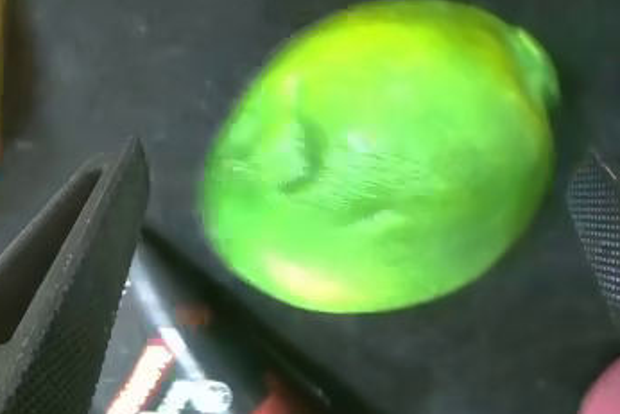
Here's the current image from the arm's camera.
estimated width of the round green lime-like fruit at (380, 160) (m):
0.060
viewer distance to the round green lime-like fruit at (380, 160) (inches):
4.0
